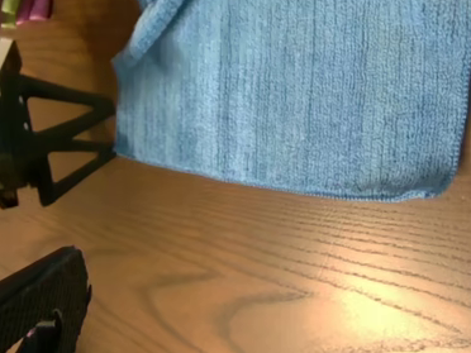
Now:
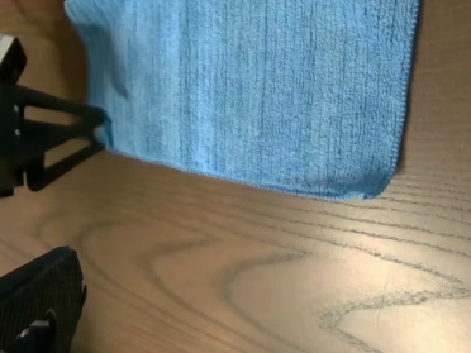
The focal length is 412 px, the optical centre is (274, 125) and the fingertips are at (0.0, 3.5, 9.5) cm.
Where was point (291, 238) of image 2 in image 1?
[293, 278]
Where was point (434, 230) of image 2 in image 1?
[436, 278]
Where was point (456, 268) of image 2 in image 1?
[456, 318]
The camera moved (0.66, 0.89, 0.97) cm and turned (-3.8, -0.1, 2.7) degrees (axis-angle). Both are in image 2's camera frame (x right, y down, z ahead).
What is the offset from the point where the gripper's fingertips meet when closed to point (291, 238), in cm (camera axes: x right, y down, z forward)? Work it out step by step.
Match in image 1: (293, 278)
Lens distortion: small
Corrected for the turn = (293, 278) rotated by (3.8, 0.1, -2.7) degrees = (300, 247)
Disparity in x = 300 − 291 = 9 px, too small to triangulate
Depth ≈ 28.8 cm
Right of the camera = (x − centre x) × depth / focal length = (291 − 274) × 28.8 / 412 = 1.2 cm
Down from the camera = (y − centre y) × depth / focal length = (238 − 125) × 28.8 / 412 = 7.9 cm
Offset = (right, down, depth) − fingertips = (1.2, 7.9, 28.8) − (0.0, 3.5, 9.5) = (1.2, 4.4, 19.3) cm
Is that point where the fingertips would close? no
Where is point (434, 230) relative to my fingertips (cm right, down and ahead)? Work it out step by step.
Match in image 1: (436, 278)
Lens distortion: small, but the point shifts too little to triangulate reliably
Depth ≈ 23.2 cm
Right of the camera = (x − centre x) × depth / focal length = (434 − 274) × 23.2 / 412 = 9.0 cm
Down from the camera = (y − centre y) × depth / focal length = (230 − 125) × 23.2 / 412 = 5.9 cm
Offset = (right, down, depth) − fingertips = (9.0, 5.9, 23.2) − (0.0, 3.5, 9.5) = (9.0, 2.4, 13.7) cm
Is that point where the fingertips would close? no
